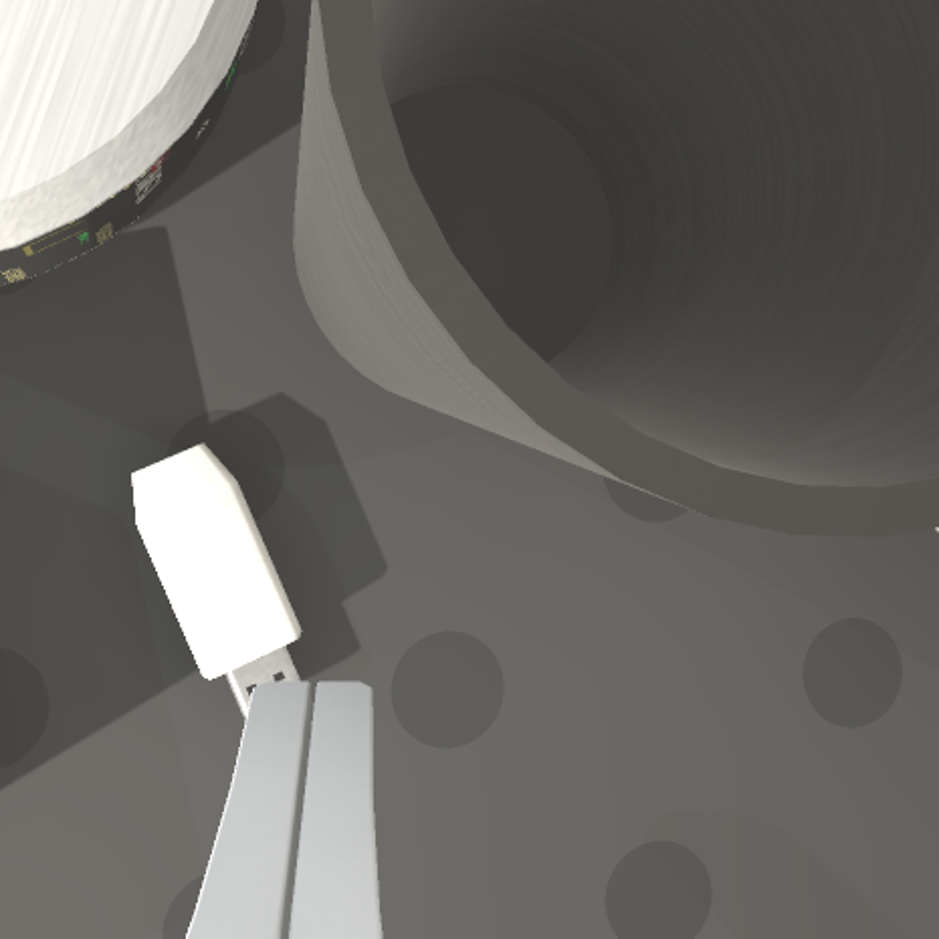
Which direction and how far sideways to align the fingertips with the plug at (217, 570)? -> left 1.4 centimeters
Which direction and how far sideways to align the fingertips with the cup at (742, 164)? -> right 4.7 centimeters
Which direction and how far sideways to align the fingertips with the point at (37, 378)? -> left 3.7 centimeters
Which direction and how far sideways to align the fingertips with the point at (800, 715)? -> right 6.5 centimeters
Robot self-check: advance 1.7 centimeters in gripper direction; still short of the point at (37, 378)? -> yes
